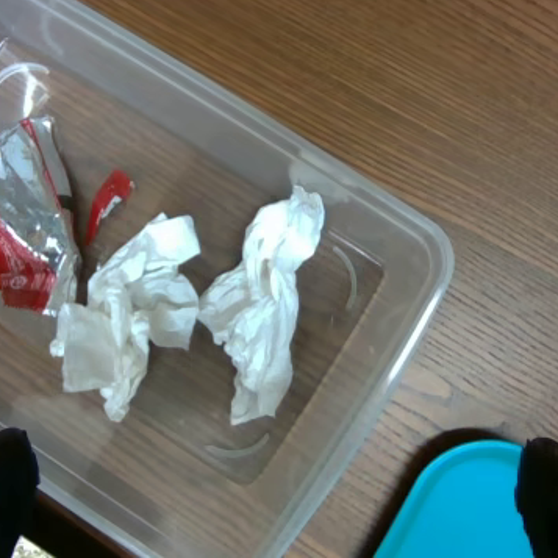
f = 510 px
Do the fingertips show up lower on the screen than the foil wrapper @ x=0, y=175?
yes
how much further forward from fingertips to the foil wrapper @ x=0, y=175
23.4 centimetres
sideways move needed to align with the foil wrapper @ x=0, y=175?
17.0 centimetres left
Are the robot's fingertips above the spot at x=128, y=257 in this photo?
no
